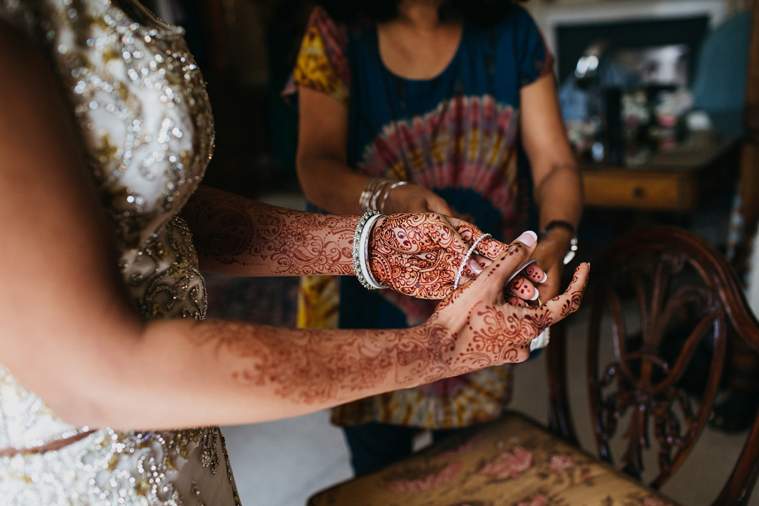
> which one is more distant the colorful patterned tunic @ 432,158 or the silver bracelet @ 364,250
colorful patterned tunic
> What is the true length of the silver bracelet @ 364,250, not its size in pixels in centimetres? Roughly is fine. Digits only.
8
> Okay, and how long is the colorful patterned tunic @ 432,158 in centimetres? Roughly is fine. Digits only.
57
